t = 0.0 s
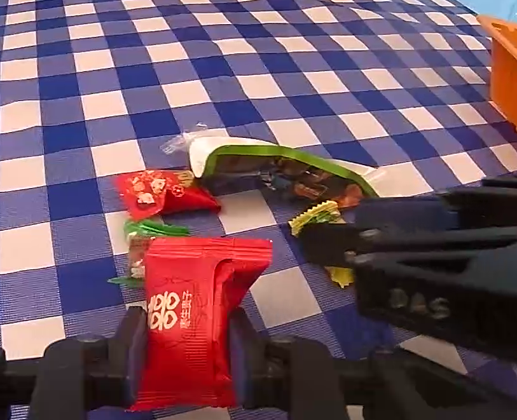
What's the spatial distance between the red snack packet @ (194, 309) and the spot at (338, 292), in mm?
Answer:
about 98 mm
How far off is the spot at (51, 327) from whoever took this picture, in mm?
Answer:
about 181 mm
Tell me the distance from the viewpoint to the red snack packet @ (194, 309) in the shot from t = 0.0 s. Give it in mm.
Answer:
about 141 mm
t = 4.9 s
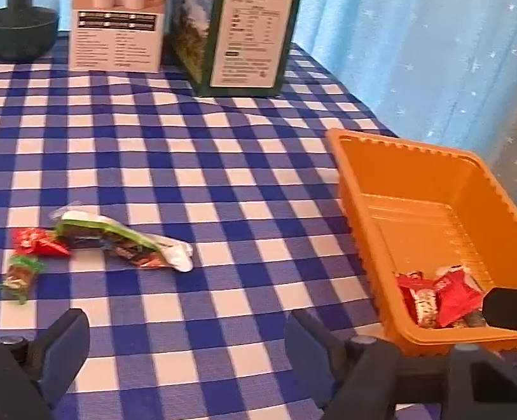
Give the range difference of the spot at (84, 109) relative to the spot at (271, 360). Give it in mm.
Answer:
about 198 mm
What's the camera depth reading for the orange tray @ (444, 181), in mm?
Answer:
about 543 mm
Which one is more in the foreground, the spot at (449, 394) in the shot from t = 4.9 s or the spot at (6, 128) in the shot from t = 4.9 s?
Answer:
the spot at (449, 394) in the shot from t = 4.9 s
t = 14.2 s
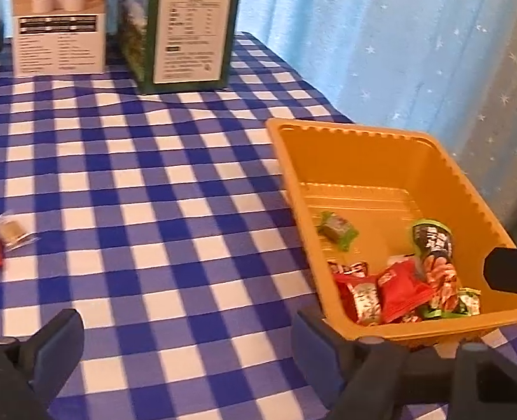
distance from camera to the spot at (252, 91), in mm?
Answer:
about 667 mm
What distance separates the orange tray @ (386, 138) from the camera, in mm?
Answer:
about 515 mm
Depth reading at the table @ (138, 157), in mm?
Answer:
about 494 mm
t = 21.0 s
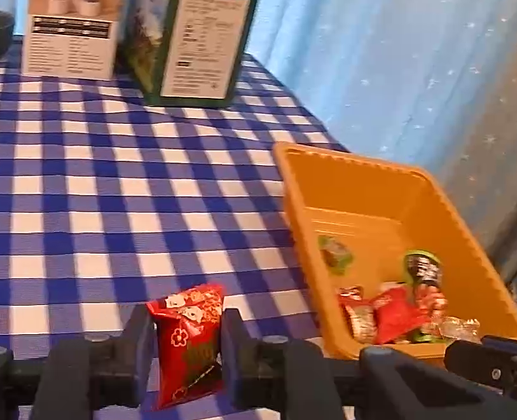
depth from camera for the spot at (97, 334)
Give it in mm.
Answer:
about 328 mm
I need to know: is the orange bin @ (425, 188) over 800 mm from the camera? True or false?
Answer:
false
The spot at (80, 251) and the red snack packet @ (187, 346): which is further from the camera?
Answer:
the spot at (80, 251)
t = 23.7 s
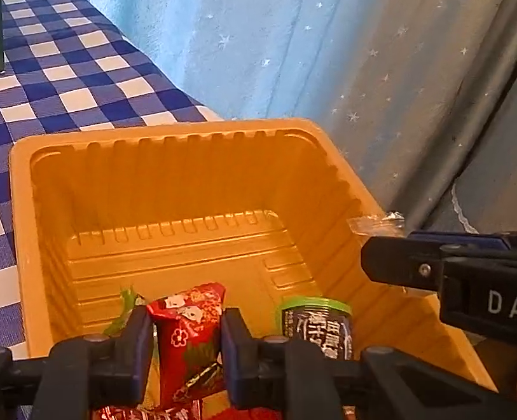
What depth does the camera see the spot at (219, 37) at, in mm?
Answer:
about 804 mm
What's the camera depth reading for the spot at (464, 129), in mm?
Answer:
about 1093 mm
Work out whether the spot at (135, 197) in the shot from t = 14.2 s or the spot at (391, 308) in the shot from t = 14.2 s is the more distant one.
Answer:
the spot at (135, 197) in the shot from t = 14.2 s
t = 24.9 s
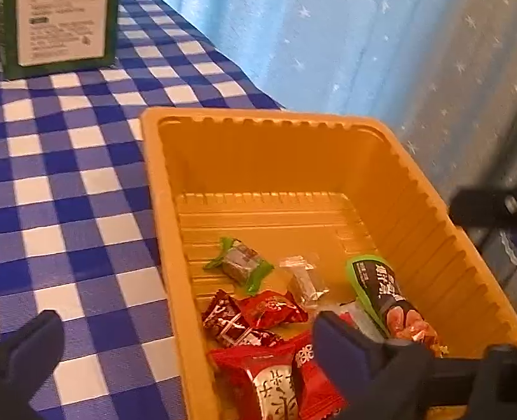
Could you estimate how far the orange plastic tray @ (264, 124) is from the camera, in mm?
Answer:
about 364 mm
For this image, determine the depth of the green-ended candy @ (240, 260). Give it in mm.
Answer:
about 314 mm
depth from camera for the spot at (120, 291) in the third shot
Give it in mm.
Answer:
about 359 mm
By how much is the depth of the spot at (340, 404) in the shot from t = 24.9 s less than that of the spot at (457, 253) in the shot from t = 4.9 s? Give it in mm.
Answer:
259 mm
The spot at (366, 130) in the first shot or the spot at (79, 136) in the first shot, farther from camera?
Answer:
the spot at (366, 130) in the first shot
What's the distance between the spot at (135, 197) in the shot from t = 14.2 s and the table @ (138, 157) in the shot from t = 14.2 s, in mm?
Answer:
about 66 mm
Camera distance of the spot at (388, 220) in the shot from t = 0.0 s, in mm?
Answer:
about 183 mm
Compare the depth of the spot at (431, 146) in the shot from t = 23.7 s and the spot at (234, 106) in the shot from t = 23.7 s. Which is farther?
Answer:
the spot at (431, 146) in the shot from t = 23.7 s
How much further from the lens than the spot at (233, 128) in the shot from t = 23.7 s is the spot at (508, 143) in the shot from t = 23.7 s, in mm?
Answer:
about 695 mm
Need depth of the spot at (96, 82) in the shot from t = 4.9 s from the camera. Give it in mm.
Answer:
about 598 mm
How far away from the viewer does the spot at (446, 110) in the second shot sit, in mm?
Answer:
about 1032 mm
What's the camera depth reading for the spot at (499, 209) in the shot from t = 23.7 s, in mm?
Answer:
about 1042 mm
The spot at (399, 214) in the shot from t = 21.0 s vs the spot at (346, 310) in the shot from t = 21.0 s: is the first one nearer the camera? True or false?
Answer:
false
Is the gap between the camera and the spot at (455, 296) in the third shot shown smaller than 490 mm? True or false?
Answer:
true
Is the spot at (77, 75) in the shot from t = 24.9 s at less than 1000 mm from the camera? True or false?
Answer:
true
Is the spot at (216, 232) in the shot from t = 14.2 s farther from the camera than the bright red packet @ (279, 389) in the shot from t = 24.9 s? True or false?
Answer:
true
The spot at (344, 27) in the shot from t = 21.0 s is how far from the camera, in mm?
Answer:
about 941 mm
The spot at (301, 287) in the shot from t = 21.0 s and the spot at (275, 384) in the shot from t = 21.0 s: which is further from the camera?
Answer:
the spot at (301, 287) in the shot from t = 21.0 s
